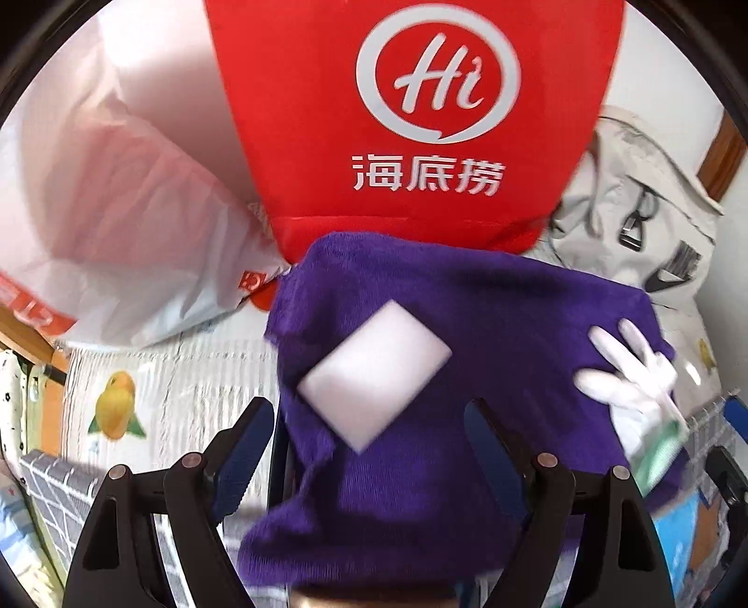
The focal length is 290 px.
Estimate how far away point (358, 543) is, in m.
0.135
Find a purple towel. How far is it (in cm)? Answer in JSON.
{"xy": [409, 510], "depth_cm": 14.7}
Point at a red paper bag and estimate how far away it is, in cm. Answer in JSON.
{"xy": [435, 123], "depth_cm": 12.6}
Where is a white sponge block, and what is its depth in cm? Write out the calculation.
Location: (370, 379)
Edge pixels: (326, 421), (422, 324)
Size in pixels = sqrt((422 - 326)^2 + (421 - 324)^2) = 136 px
Actual size: about 8.0 cm
Depth = focal length * actual size / size in pixels = 290 * 8.0 / 136 = 17.1 cm
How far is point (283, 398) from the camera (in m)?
0.143
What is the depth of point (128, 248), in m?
0.112
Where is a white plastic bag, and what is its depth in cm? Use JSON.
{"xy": [185, 245], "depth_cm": 15.1}
